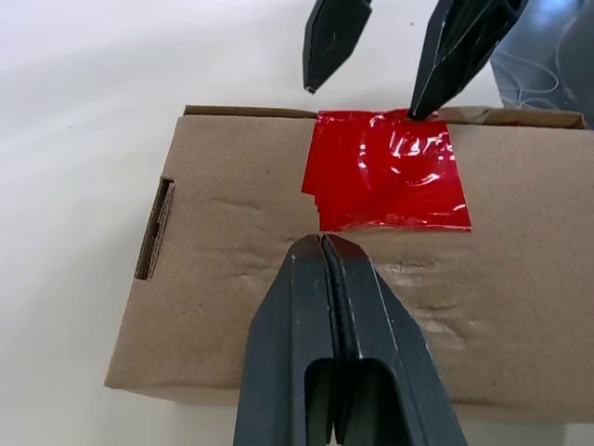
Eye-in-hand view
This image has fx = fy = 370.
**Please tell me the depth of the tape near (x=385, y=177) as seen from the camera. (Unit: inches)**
about 4.7 in

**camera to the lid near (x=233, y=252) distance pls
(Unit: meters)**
about 0.105 m

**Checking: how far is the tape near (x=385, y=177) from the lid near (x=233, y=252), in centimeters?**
about 5.4 cm

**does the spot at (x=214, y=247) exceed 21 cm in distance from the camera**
no

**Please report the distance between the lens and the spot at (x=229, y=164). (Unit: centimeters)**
about 12.1 cm

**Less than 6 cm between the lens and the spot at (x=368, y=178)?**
no

